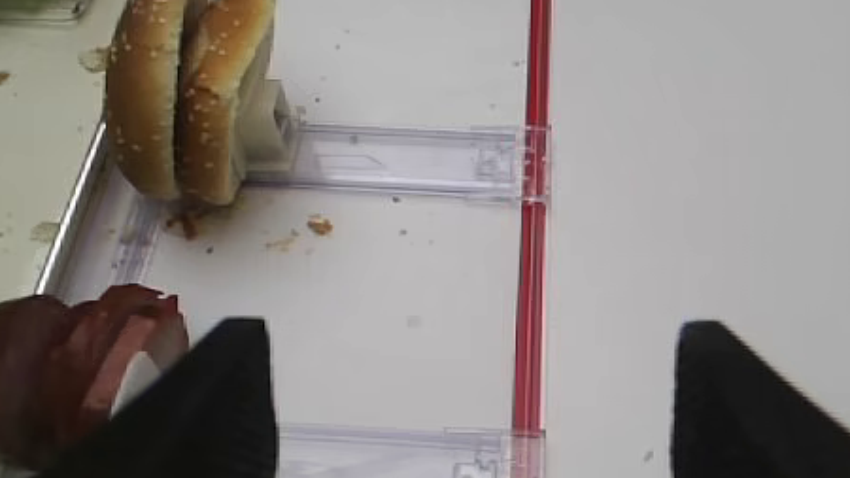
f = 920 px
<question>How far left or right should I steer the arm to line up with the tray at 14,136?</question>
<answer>Roughly 20.5 centimetres to the left.</answer>
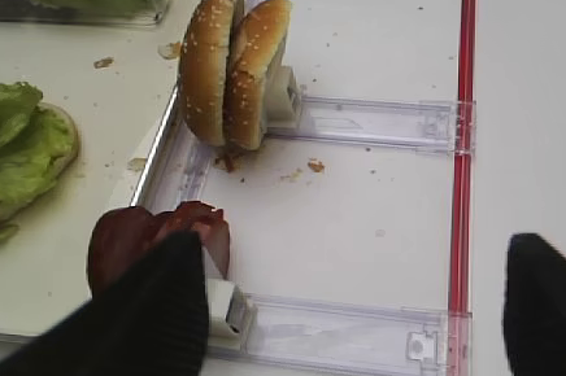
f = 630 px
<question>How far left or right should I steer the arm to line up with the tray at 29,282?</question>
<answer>Roughly 18.2 centimetres to the left.</answer>
